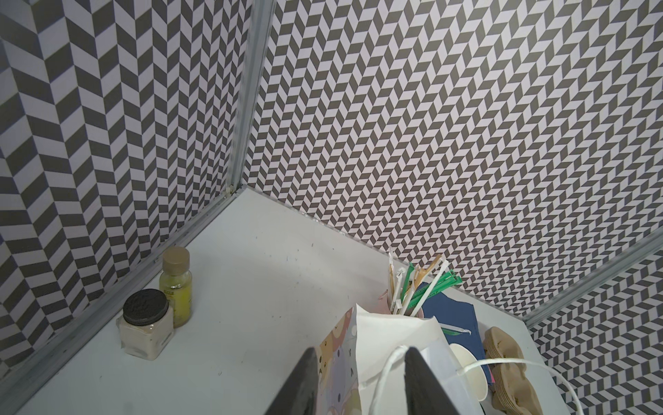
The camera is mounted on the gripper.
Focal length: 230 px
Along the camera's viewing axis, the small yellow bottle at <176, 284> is 0.323 meters out.
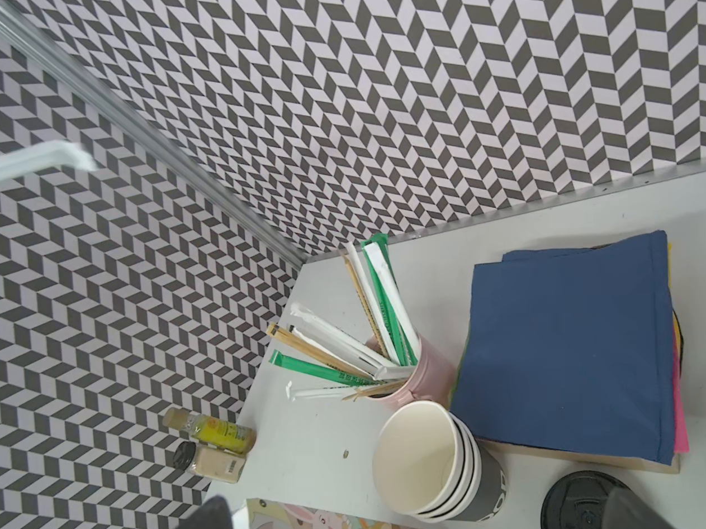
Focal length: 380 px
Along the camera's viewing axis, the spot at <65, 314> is 0.634 meters out.
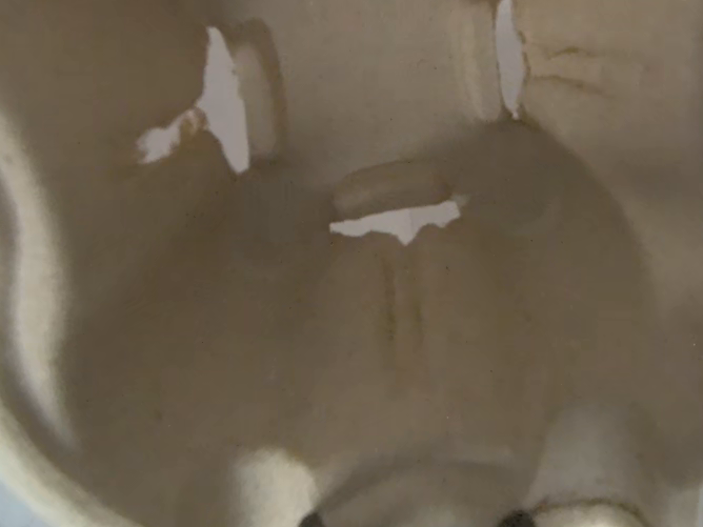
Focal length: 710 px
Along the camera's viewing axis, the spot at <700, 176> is 0.092 meters out.
